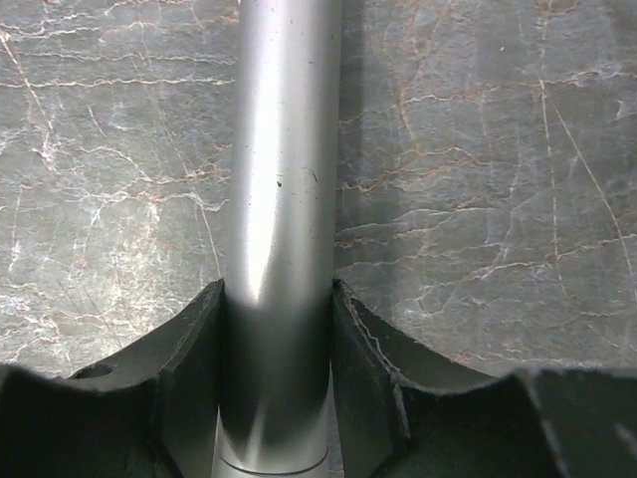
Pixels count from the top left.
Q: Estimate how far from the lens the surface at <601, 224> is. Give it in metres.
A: The camera is 0.157 m from the surface at <601, 224>.
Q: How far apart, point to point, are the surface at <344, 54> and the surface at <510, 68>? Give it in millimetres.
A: ~56 mm
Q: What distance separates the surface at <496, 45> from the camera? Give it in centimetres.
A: Maybe 15.2 cm.
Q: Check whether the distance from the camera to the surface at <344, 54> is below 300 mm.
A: yes
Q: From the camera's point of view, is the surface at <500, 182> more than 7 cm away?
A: yes
